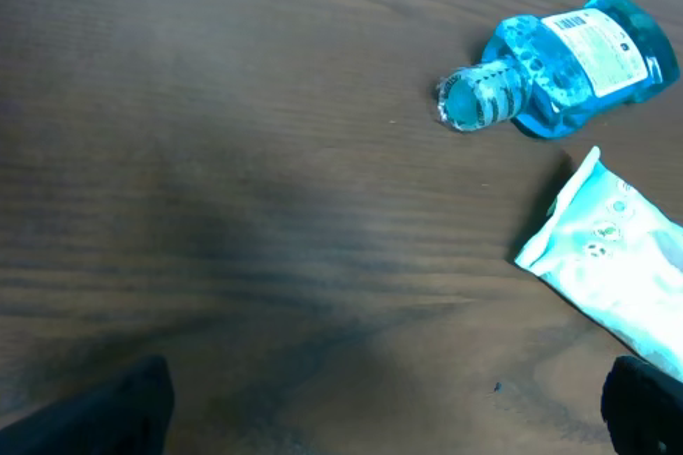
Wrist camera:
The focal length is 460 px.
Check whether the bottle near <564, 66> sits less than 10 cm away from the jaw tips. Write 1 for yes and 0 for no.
0

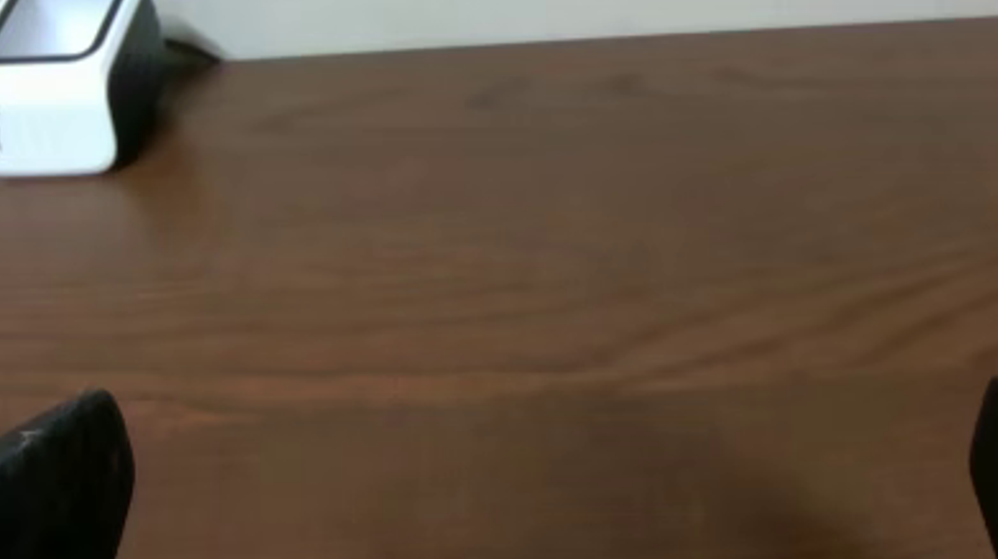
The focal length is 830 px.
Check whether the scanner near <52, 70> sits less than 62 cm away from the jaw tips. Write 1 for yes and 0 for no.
1

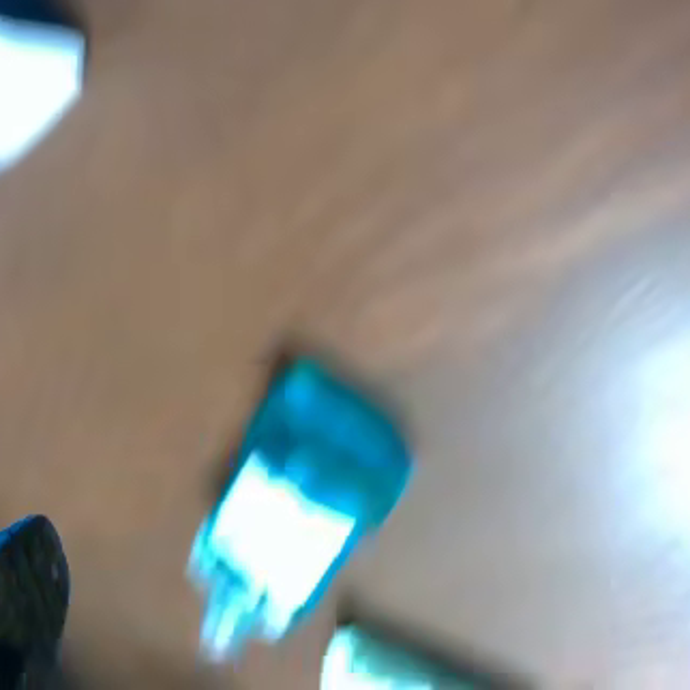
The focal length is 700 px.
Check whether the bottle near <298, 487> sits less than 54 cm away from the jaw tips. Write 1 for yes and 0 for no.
1

